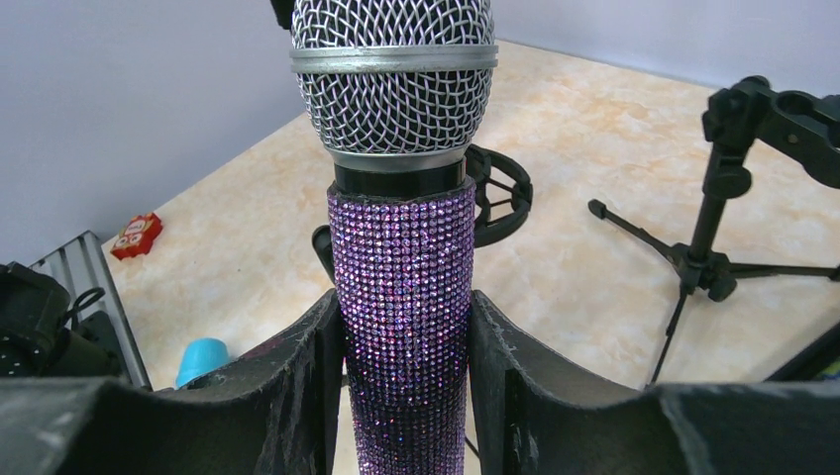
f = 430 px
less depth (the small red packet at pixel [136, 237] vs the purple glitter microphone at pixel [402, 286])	purple glitter microphone
